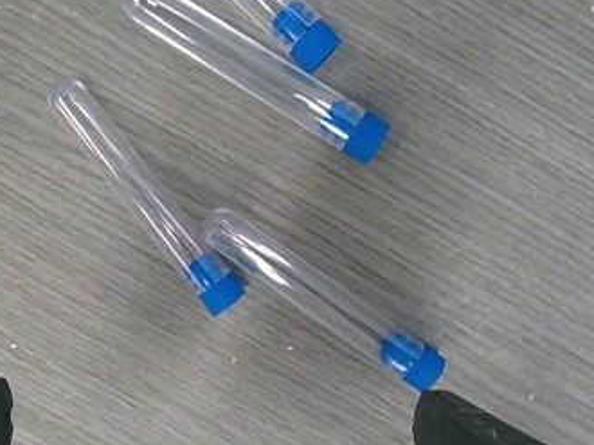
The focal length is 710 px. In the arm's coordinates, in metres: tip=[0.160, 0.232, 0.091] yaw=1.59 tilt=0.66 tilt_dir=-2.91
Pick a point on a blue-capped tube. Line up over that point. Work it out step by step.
Blue-capped tube: pixel (216, 285)
Where the gripper would land: (254, 322)
Error right in the image ≈ -0.010 m
Error up in the image ≈ 0.014 m
Image right, in the arm's axes = (cos(yaw), sin(yaw)) = (cos(1.59), sin(1.59)) = (-0.019, 1.000)
Image up, in the arm's axes = (-sin(yaw), cos(yaw)) = (-1.000, -0.019)
Move = error right × image right + error up × image up = -0.010 × (-0.019, 1.000) + 0.014 × (-1.000, -0.019) = (-0.014, -0.010) m
Goal = tip + move = (0.160, 0.232) + (-0.014, -0.010) = (0.146, 0.222) m
Length of the move = √((-0.014)² + (-0.010)²) = 0.017 m
Already lined up (within 0.02 m)? 0.017 < 0.02, so yes
